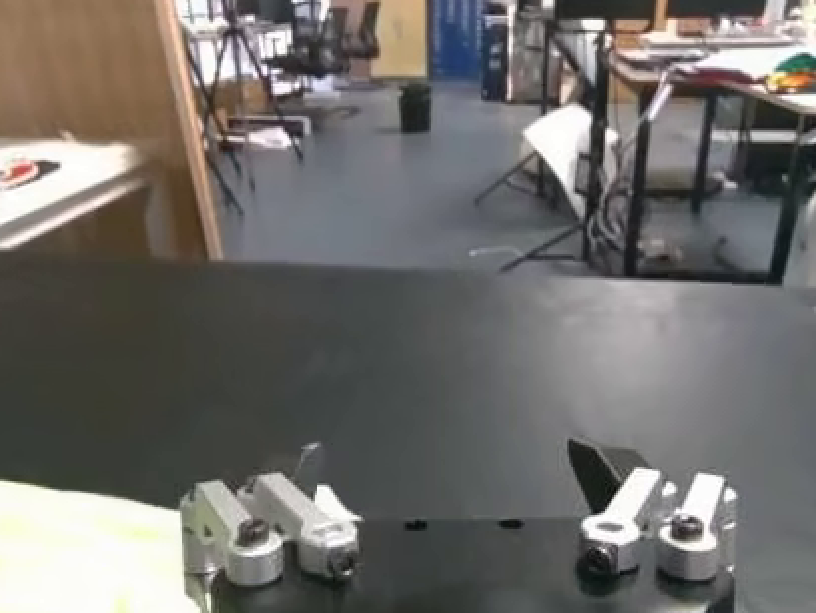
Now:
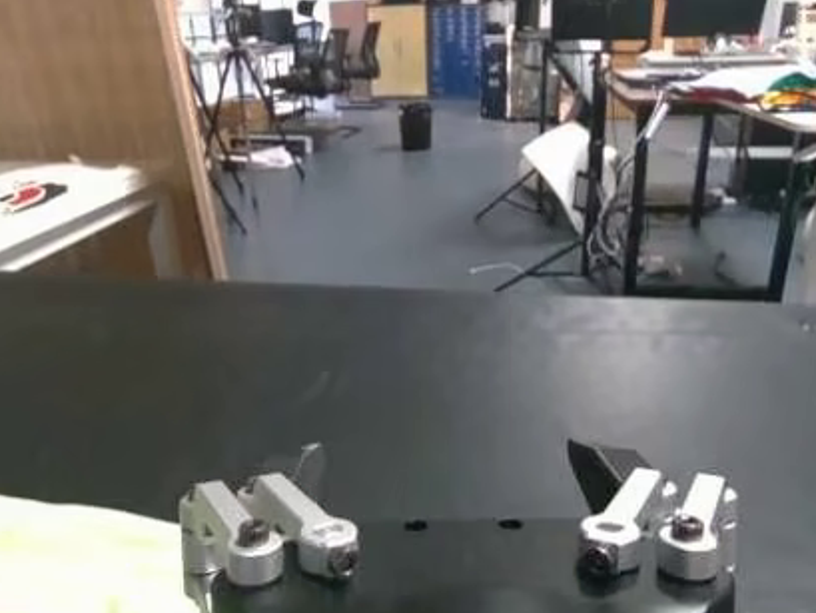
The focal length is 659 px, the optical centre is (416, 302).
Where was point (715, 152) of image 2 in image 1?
[717, 135]
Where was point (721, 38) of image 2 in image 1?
[725, 20]
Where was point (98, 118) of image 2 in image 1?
[93, 95]
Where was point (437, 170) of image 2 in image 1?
[437, 152]
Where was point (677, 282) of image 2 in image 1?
[677, 266]
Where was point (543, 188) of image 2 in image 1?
[544, 171]
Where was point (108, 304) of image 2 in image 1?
[100, 283]
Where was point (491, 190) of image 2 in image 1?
[491, 173]
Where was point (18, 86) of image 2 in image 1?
[11, 62]
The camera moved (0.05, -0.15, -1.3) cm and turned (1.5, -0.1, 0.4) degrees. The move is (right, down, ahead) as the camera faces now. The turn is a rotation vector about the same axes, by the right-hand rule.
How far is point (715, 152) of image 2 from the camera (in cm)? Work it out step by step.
In image 1: (717, 135)
Lens distortion: small
With the camera's turn undone = (717, 135) rotated by (-1.5, 0.1, -0.4) degrees = (715, 151)
Disparity in y = 151 − 152 = -1 px, too small to triangulate
Depth by eye ≈ 383.1 cm
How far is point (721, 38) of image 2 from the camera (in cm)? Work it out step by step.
In image 1: (725, 20)
Lens distortion: small
With the camera's turn undone = (725, 20) rotated by (-1.5, 0.1, -0.4) degrees = (721, 38)
Disparity in x = 721 − 721 = 0 px, too small to triangulate
Depth by eye ≈ 352.6 cm
